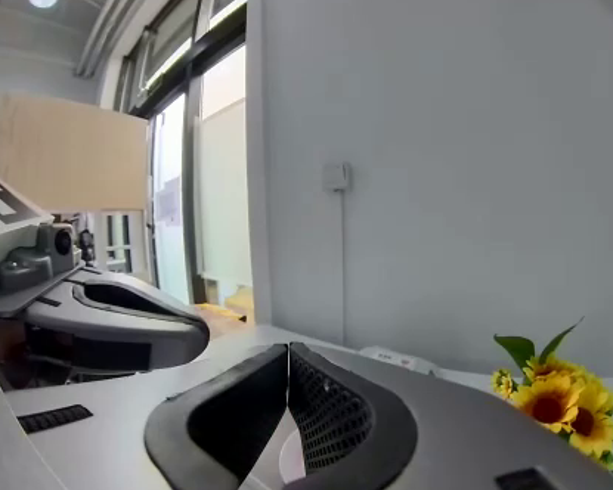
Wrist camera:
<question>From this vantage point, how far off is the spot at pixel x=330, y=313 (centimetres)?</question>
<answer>Estimated at 71.6 centimetres.</answer>
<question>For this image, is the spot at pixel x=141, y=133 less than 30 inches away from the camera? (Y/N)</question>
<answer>N</answer>
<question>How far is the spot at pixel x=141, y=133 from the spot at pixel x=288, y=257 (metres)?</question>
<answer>Around 1.437 metres.</answer>
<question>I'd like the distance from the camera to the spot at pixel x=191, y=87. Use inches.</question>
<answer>That's 57.5 inches.</answer>
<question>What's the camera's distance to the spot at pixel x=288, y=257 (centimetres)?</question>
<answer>The spot at pixel x=288, y=257 sits about 78.0 centimetres away.</answer>
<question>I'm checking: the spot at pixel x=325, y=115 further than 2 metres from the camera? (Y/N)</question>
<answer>N</answer>
